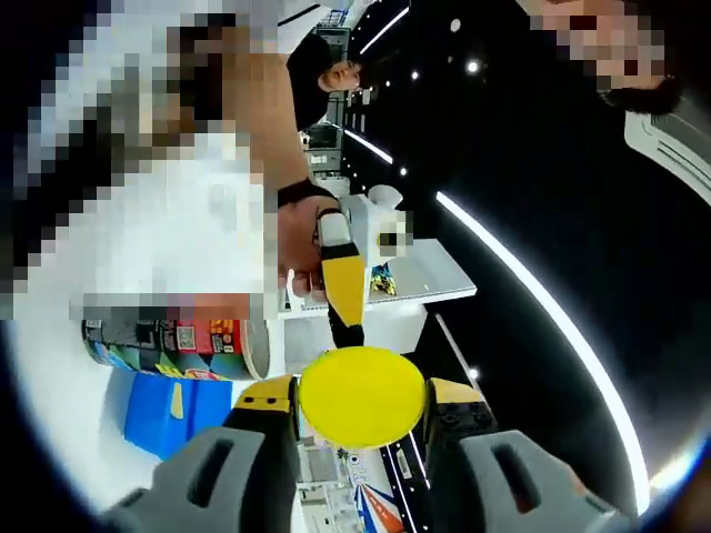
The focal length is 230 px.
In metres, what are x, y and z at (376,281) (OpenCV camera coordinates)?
(0.042, 0.083, 1.389)

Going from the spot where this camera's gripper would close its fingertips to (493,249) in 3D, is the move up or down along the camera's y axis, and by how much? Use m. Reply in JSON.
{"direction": "up", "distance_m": 0.221}

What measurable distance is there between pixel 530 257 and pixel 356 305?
243.1cm

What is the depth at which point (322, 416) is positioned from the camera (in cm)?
8.4

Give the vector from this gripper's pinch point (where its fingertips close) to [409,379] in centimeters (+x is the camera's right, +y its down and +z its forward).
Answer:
(0.7, -0.4, -2.9)

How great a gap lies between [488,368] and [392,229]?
3089mm

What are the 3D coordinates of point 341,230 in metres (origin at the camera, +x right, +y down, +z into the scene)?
(-0.020, -0.027, 0.168)

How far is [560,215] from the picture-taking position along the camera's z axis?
1.544 metres

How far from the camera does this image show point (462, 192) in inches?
110.89

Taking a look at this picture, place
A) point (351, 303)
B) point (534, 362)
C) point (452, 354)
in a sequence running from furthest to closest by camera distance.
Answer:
point (452, 354) → point (534, 362) → point (351, 303)

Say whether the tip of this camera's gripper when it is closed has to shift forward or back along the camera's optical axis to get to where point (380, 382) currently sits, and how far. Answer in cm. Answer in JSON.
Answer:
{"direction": "back", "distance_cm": 3.1}

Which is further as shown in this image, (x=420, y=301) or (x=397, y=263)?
(x=397, y=263)

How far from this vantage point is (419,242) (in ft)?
6.682

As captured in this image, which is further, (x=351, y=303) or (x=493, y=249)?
(x=493, y=249)

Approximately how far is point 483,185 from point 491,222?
0.453 meters

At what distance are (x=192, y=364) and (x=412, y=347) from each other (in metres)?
4.033

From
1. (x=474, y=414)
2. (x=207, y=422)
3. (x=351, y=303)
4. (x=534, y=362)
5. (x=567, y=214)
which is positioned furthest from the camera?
(x=534, y=362)

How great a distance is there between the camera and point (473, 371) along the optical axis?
247.9 cm

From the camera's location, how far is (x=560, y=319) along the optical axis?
1.206m

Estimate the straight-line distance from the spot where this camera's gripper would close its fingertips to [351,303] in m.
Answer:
0.043

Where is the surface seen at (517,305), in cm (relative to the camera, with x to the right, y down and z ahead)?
(161.0, 41.9, 216.9)

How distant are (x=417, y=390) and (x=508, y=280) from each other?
8.723 feet

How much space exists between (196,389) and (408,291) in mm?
1340

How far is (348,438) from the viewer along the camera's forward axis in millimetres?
79

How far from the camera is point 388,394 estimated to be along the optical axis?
0.305 ft

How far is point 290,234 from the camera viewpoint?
0.229 metres

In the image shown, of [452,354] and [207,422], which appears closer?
[207,422]
